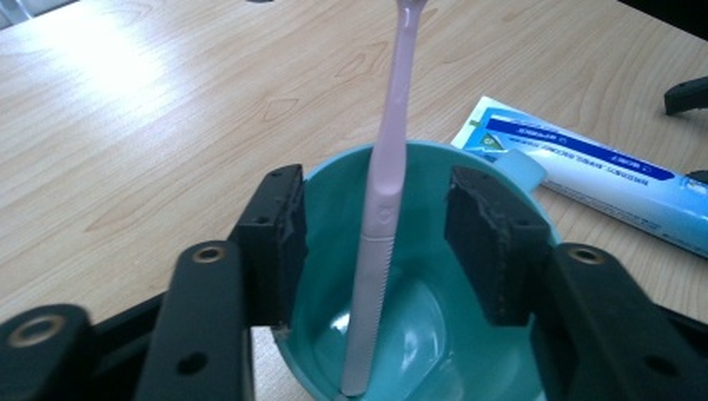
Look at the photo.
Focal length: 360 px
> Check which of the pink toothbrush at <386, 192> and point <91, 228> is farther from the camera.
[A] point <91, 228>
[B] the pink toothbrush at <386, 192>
[A] point <91, 228>
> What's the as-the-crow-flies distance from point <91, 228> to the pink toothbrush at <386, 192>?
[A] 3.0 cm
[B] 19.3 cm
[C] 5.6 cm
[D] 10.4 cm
[B] 19.3 cm
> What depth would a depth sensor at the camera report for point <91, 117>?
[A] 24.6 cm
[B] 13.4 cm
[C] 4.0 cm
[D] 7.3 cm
[A] 24.6 cm
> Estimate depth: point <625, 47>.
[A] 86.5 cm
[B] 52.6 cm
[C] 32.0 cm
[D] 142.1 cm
[C] 32.0 cm
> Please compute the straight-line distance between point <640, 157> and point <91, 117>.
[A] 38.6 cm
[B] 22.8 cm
[A] 38.6 cm
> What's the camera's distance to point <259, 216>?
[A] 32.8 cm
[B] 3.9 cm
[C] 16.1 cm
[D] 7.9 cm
[D] 7.9 cm
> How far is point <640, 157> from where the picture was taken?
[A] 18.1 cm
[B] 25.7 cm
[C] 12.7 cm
[B] 25.7 cm
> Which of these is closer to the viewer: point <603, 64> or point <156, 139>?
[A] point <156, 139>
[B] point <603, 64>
[A] point <156, 139>
